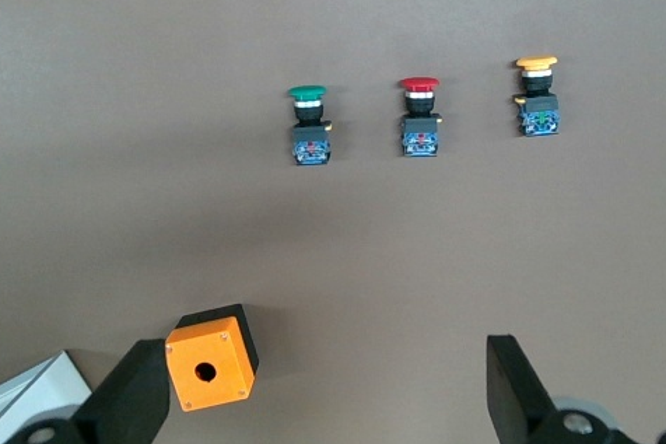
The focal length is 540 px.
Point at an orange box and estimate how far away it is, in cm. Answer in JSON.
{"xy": [211, 353], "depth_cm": 54.3}
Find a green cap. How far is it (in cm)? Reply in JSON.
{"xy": [301, 94], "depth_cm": 53.3}
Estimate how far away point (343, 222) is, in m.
0.584
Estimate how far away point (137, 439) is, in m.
0.132
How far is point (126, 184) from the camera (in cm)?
57.5
